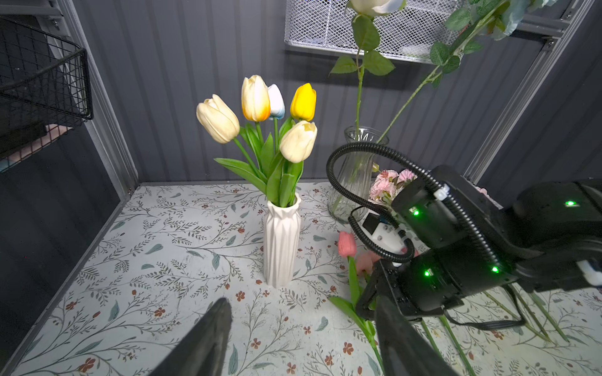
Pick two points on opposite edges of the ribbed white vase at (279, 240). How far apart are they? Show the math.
True span ~ 5.4 cm
Edge pixels: (264, 240), (298, 240)
Span in the image = 298 - 264 = 34 px
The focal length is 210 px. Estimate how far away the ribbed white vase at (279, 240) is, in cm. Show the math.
Depth = focal length * true span / span in the image = 210 * 5.4 / 34 = 33.4 cm
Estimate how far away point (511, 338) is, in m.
0.370
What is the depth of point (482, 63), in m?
0.604
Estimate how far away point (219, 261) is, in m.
0.426
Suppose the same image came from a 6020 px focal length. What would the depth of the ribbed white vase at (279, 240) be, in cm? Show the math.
Depth = focal length * true span / span in the image = 6020 * 5.4 / 34 = 956.1 cm
